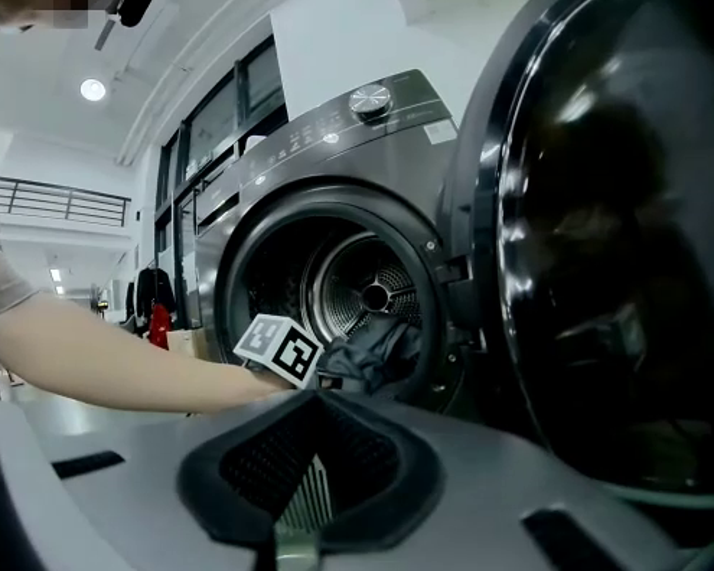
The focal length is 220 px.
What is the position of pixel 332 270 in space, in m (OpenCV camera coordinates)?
(-0.095, -0.059, 0.843)

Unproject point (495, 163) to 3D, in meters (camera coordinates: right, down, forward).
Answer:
(0.113, -0.094, 0.150)

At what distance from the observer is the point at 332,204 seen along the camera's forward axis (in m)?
0.322

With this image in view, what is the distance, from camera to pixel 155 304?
7.104 feet

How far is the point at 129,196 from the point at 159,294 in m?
3.451

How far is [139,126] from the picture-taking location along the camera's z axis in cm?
245.7

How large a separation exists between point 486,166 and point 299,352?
0.876 feet

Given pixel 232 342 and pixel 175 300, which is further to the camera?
pixel 175 300

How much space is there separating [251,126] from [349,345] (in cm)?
267.3

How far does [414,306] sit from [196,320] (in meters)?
2.885

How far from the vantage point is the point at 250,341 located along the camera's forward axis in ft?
0.797

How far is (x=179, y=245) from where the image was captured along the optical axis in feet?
8.570

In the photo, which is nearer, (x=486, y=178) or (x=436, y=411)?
(x=486, y=178)

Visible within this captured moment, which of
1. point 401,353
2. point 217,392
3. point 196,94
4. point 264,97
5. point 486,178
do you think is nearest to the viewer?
point 486,178

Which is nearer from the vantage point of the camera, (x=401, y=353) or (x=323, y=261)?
(x=401, y=353)

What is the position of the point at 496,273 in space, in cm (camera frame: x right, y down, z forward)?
(10.2, -0.9, 15.0)

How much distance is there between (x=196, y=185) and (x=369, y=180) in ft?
11.203

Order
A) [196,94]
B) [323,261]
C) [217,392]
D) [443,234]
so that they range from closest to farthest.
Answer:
[217,392], [443,234], [323,261], [196,94]

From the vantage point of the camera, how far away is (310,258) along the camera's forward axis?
802 mm

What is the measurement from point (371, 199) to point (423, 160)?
0.289 ft

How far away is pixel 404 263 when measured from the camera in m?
0.289

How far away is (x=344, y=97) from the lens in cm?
30.4

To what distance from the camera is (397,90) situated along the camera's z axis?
27.8cm
